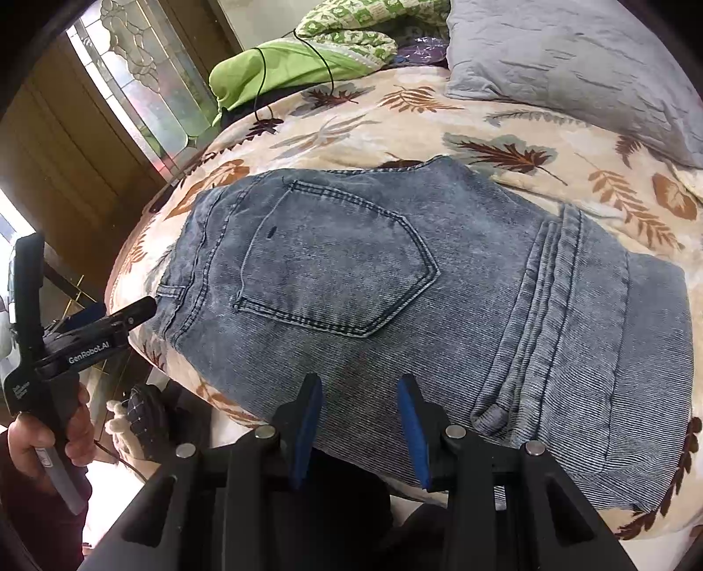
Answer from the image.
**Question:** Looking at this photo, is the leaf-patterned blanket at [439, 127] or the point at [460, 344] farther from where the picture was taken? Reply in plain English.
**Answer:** The leaf-patterned blanket at [439, 127] is the more distant one.

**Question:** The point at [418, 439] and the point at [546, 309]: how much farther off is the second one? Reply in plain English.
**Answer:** About 5.5 cm.

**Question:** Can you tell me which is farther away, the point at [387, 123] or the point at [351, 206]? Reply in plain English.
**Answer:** It's the point at [387, 123].

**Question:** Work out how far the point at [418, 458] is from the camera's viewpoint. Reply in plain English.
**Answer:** 7.3 cm from the camera.

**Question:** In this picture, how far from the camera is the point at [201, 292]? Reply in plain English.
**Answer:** It's roughly 19.9 cm from the lens.

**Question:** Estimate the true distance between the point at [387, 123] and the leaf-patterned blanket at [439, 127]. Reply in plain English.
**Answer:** approx 7.6 cm

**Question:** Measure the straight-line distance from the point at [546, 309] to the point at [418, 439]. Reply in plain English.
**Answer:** I'd say 11.6 cm.

